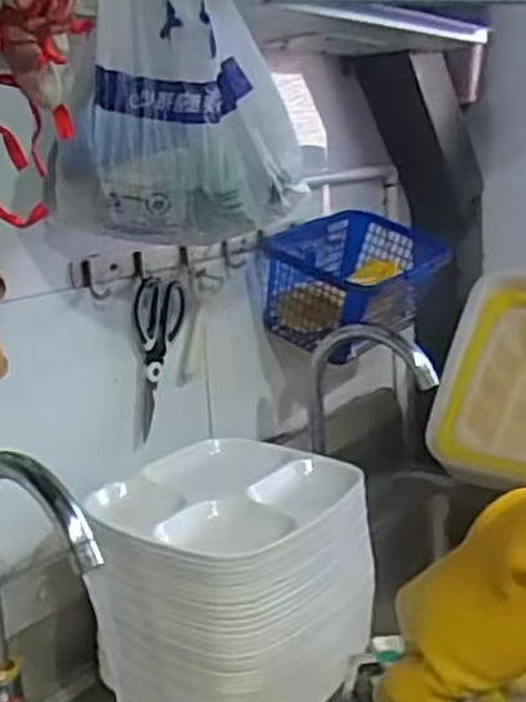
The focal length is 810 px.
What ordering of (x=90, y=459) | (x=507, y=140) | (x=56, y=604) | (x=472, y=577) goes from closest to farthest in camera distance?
(x=472, y=577) → (x=56, y=604) → (x=90, y=459) → (x=507, y=140)

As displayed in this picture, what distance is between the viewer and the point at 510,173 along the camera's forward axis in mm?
1434

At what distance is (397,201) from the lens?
1.364 metres

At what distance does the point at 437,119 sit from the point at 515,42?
16.3cm

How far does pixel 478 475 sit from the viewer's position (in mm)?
1228

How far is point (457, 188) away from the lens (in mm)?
1388

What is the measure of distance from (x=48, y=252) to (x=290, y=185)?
266 millimetres

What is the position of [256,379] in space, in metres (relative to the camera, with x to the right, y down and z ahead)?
(-0.010, 0.041, 1.190)

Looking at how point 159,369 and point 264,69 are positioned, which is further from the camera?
point 159,369

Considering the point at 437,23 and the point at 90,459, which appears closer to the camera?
the point at 90,459

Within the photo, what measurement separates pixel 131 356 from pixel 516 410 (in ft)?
2.022

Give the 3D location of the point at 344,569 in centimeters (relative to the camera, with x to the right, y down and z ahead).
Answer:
(8.0, 21.5, 81.8)

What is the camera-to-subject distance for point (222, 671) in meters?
0.728

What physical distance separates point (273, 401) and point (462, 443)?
0.281m

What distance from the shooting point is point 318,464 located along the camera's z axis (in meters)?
0.904

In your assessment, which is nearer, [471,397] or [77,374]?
[77,374]

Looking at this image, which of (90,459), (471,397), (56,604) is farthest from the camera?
(471,397)

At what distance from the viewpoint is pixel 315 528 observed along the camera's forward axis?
773 millimetres

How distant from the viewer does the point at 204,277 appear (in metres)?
1.022

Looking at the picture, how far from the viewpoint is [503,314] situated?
4.260 ft

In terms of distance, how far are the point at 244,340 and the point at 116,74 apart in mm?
483

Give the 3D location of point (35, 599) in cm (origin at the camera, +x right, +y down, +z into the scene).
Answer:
(-23.2, 25.3, 82.8)

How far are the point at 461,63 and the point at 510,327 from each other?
425mm
